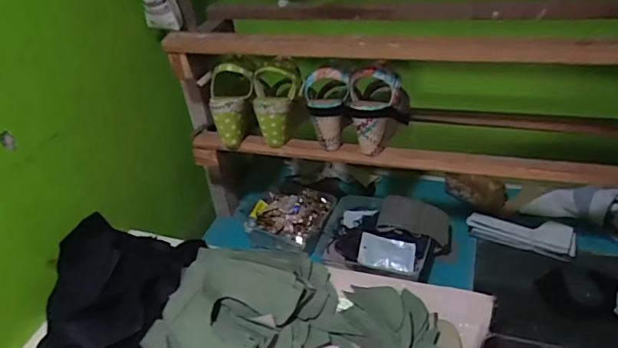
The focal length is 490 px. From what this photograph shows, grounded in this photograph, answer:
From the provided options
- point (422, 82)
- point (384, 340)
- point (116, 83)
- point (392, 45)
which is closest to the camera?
point (384, 340)

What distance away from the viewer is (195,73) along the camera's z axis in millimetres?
885

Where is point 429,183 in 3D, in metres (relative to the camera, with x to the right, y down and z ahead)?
(0.275, 0.022, 1.124)

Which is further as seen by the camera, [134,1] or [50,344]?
[134,1]

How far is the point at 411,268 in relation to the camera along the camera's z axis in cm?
86.3

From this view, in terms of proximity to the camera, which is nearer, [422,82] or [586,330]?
[586,330]

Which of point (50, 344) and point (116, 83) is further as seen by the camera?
point (116, 83)

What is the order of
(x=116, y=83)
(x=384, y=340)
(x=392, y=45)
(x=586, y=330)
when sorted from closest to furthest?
(x=384, y=340), (x=392, y=45), (x=586, y=330), (x=116, y=83)

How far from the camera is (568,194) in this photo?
40.19 inches

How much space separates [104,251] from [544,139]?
2.563ft

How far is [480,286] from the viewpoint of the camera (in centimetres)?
119.4

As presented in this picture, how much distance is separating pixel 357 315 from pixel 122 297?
0.341 metres

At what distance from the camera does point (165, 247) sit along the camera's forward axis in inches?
31.32

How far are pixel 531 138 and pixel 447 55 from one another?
0.998 feet

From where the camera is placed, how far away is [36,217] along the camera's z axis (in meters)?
0.726

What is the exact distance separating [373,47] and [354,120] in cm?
12.0

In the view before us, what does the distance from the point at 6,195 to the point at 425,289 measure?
0.594m

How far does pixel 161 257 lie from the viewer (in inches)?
30.30

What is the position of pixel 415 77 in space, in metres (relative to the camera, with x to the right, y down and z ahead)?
(0.212, -0.194, 0.987)

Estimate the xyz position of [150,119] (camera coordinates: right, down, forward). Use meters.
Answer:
(-0.312, -0.106, 0.973)

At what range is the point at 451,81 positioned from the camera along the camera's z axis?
3.302 ft

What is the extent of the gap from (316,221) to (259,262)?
0.316m

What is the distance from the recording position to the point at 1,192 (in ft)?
2.155
